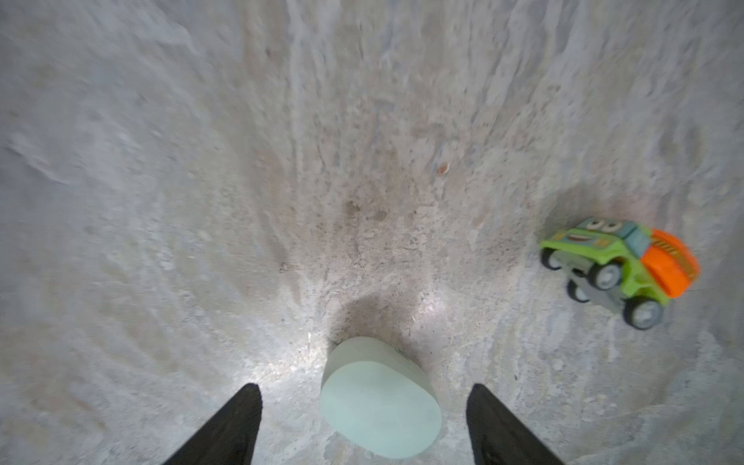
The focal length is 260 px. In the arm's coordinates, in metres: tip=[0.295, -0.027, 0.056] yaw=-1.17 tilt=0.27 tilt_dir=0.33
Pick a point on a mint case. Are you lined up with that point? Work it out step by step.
Mint case: pixel (378, 407)
Spot straight below the gripper: (361, 363)
Error right in the image ~ 0.008 m
Error up in the image ~ -0.020 m
Image right, in the arm's axes = (cos(yaw), sin(yaw)) = (cos(-1.17), sin(-1.17)) = (0.390, -0.921)
Image up, in the arm's axes = (-sin(yaw), cos(yaw)) = (0.921, 0.390)
Move = error right * image right + error up * image up = 0.008 * (0.390, -0.921) + (-0.020) * (0.921, 0.390) = (-0.015, -0.015) m
Target = tip + move = (0.295, -0.027) + (-0.015, -0.015) = (0.280, -0.042) m
Length of the move = sqrt((-0.015)**2 + (-0.015)**2) = 0.021 m
Lined up (within 0.02 m)? 0.021 >= 0.02, so no
